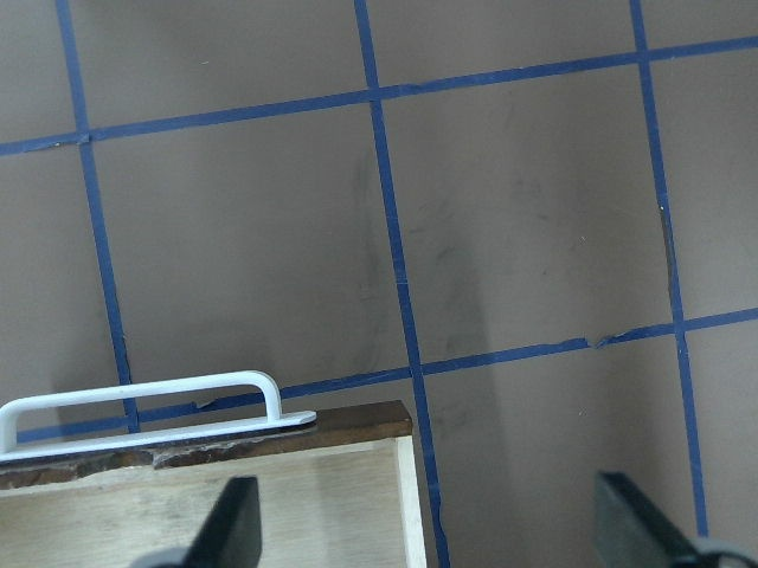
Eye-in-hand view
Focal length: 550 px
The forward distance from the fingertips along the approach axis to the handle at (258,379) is 6.5 inches.
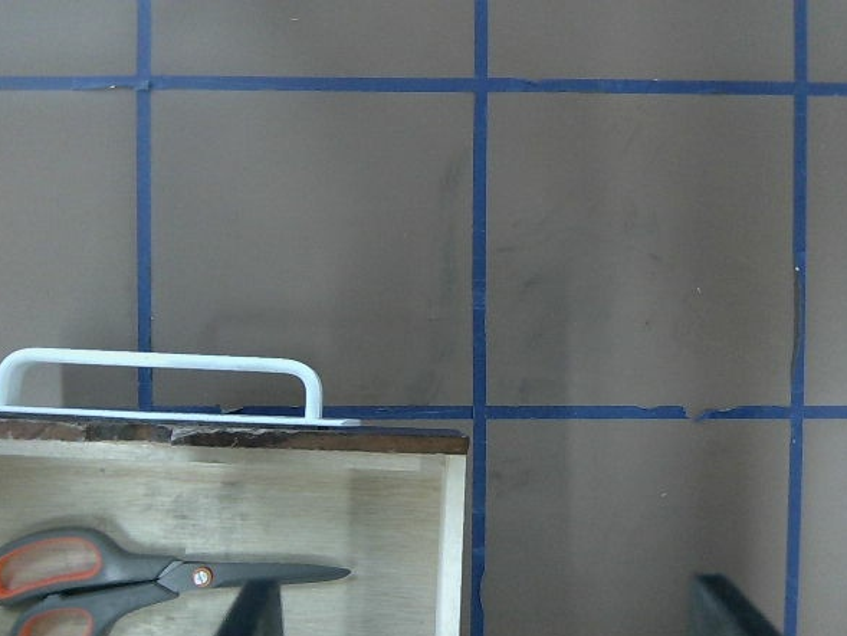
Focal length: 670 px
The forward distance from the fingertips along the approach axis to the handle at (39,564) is 7.8 inches.
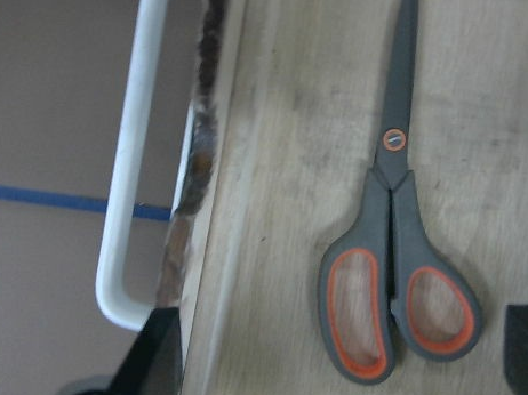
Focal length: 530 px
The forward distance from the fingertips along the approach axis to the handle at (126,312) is 2.8 inches.
